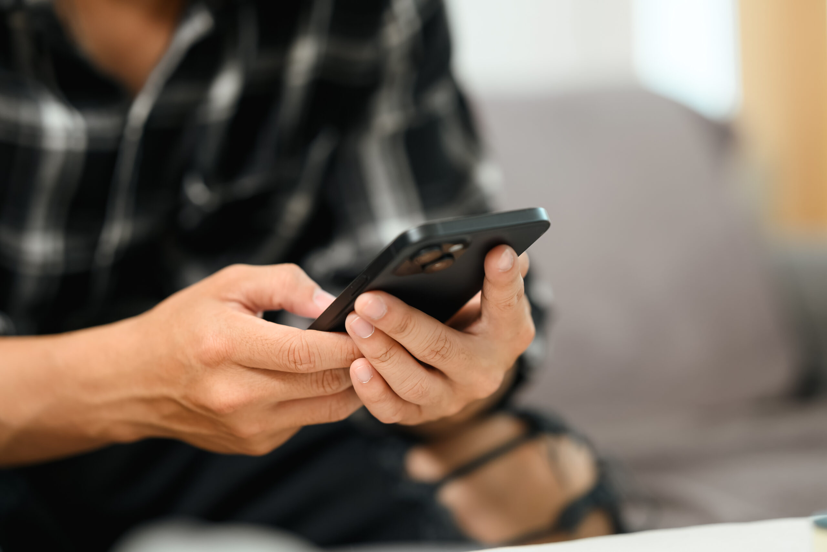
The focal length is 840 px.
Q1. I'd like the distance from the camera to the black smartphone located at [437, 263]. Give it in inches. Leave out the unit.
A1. 17.2

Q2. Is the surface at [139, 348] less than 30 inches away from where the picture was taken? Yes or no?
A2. yes

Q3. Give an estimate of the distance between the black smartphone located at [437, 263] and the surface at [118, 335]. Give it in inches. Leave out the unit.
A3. 9.6

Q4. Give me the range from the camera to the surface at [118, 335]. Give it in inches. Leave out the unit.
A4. 21.9

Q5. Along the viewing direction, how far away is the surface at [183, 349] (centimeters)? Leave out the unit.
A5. 50.7

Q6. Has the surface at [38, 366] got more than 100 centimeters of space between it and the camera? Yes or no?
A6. no

